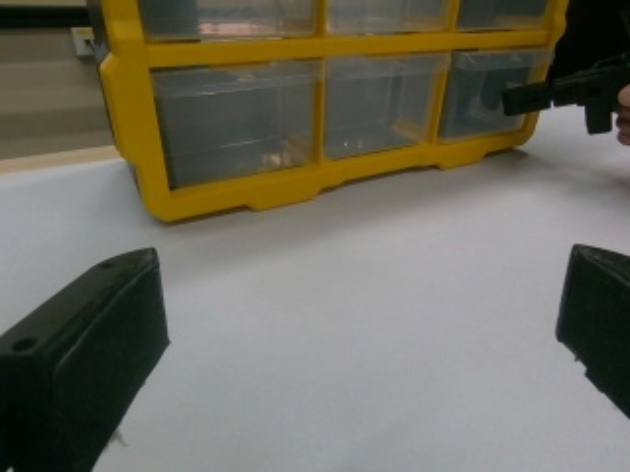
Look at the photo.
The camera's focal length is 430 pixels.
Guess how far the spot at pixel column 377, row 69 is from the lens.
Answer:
32.2 cm
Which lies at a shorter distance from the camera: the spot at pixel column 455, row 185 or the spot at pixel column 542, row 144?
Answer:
The spot at pixel column 455, row 185
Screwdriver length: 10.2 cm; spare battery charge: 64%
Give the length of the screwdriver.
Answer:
10.2 cm
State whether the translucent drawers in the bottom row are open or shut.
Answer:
They are shut.
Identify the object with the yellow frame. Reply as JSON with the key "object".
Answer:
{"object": "drawer organizer"}
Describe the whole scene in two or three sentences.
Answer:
A yellow-framed organizer with translucent drawers stands on a white surface. Two dark gripper fingers reach in from the left and right edges in the foreground. At the far right, part of a hand is visible beside a black object.
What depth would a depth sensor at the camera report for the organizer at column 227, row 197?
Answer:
31.0 cm
